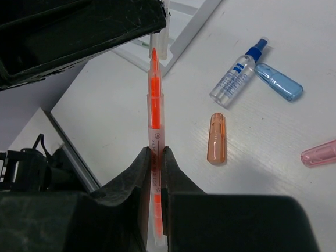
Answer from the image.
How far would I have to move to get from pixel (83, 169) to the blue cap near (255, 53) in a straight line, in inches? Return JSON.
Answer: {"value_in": 16.1}
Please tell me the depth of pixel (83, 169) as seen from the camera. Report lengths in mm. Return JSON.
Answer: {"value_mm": 496}
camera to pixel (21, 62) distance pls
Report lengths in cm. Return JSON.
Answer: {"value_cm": 10.9}
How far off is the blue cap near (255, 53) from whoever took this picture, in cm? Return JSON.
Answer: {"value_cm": 37.2}
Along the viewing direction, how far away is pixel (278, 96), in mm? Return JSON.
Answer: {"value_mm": 351}
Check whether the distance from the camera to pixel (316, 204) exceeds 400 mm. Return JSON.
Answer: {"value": false}
